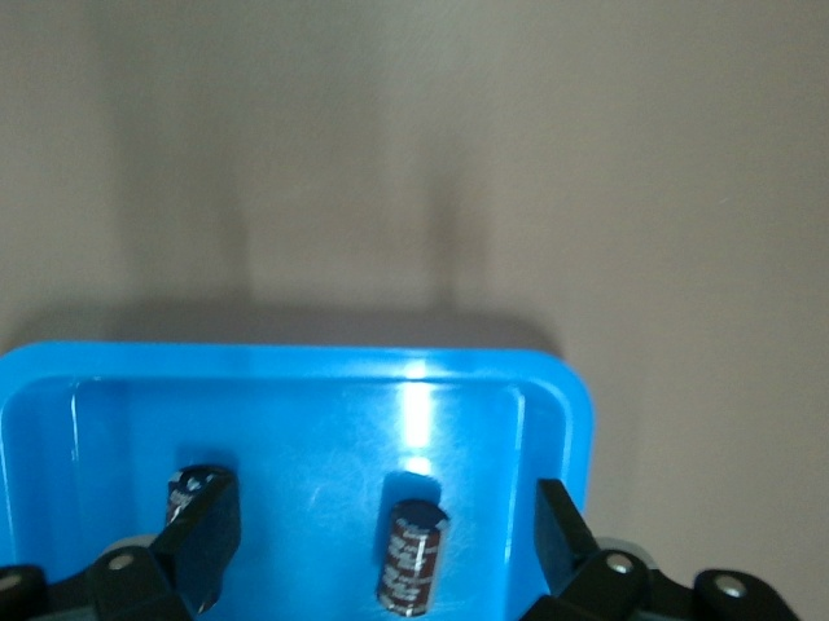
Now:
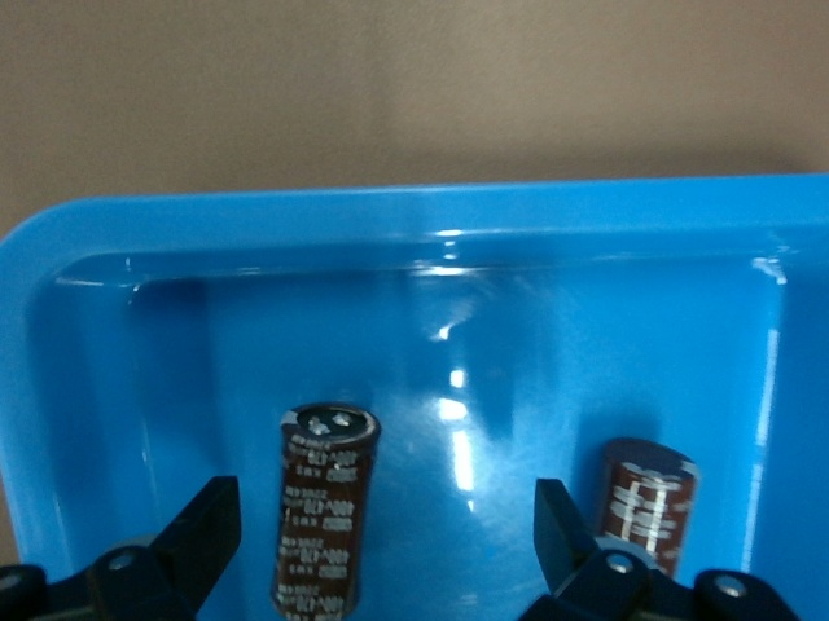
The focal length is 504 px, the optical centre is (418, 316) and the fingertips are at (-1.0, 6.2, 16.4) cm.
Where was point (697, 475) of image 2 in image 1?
[443, 530]
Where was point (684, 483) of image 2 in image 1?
[432, 534]
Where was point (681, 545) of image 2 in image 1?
[433, 574]
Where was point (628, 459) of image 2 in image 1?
[404, 516]
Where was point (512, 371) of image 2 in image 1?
[335, 452]
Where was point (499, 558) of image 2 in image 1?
[326, 577]
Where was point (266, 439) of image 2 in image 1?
[159, 489]
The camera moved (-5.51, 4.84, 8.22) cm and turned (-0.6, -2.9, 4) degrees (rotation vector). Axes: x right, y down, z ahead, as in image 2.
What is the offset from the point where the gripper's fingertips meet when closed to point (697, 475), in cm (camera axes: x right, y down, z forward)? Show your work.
In image 1: (443, 530)
Lens distortion: small
Without the rotation = (443, 530) rotated by (0.6, 2.9, -4) degrees = (483, 522)
Parallax in x = 483 − 697 = -214 px
Pixels from centre = 483 − 418 = 65 px
Depth = (focal length × move right − pixels from centre × move ahead) ÷ parallax = (504 × (-5.51) − 65 × 8.22) ÷ (-214) = (-2777.04 − 534.3) ÷ (-214) = -3311.34 ÷ (-214) = 15.5 cm
Right of the camera ≈ 8.7 cm
Down from the camera ≈ 5.0 cm
From the fingertips = (right, down, depth) − fingertips = (8.7, 5.0, 15.5) − (-1.0, 6.2, 16.4) = (9.7, -1.2, -0.9) cm
Between the fingers? no
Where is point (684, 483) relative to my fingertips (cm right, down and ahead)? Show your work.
In image 1: (432, 534)
Lens distortion: small
Without the rotation = (432, 534) rotated by (0.6, 2.9, -4) degrees = (472, 526)
Parallax in x = 472 − 684 = -212 px
Pixels from centre = 472 − 418 = 54 px
Depth = (focal length × move right − pixels from centre × move ahead) ÷ parallax = (504 × (-5.51) − 54 × 8.22) ÷ (-212) = (-2777.04 − 443.88) ÷ (-212) = -3220.92 ÷ (-212) = 15.2 cm
Right of the camera = (x − centre x) × depth ÷ focal length = (684 − 418) × 15.2 ÷ 504 = 8.0 cm
Down from the camera = (y − centre y) × depth ÷ focal length = (483 − 316) × 15.2 ÷ 504 = 5.0 cm
From the fingertips = (right, down, depth) − fingertips = (8.0, 5.0, 15.2) − (-1.0, 6.2, 16.4) = (9.0, -1.2, -1.2) cm
Between the fingers? no
